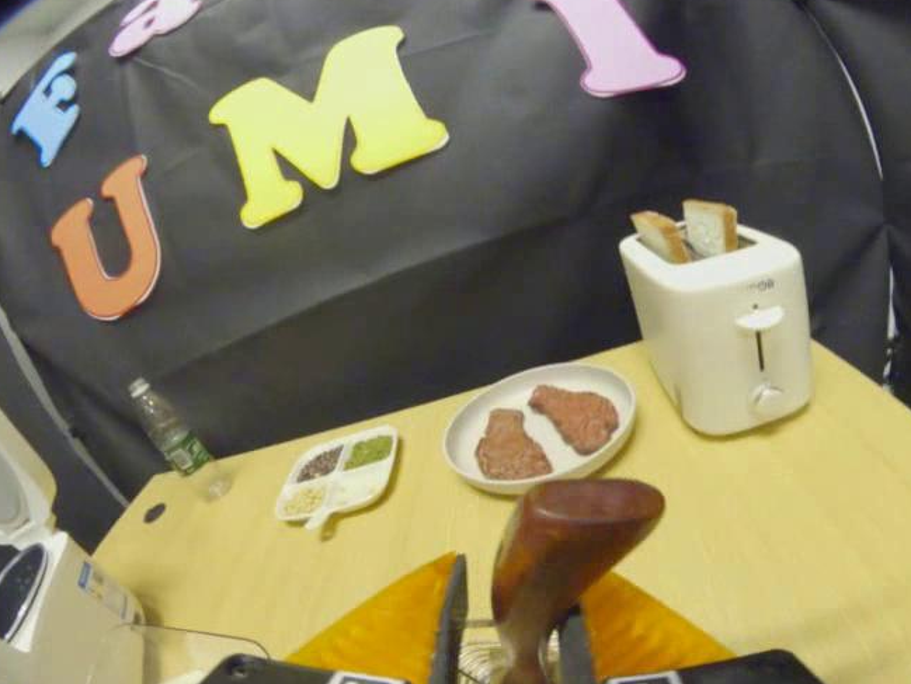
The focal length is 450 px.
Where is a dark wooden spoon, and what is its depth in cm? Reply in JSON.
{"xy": [586, 521], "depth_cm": 7.4}
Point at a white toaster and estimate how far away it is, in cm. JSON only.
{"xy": [722, 304], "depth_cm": 28.2}
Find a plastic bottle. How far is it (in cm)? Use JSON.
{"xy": [185, 454], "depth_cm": 51.9}
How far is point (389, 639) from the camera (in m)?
0.09
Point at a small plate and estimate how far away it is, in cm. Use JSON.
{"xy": [579, 377], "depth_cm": 50.0}
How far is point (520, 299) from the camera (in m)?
0.66
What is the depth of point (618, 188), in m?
0.59
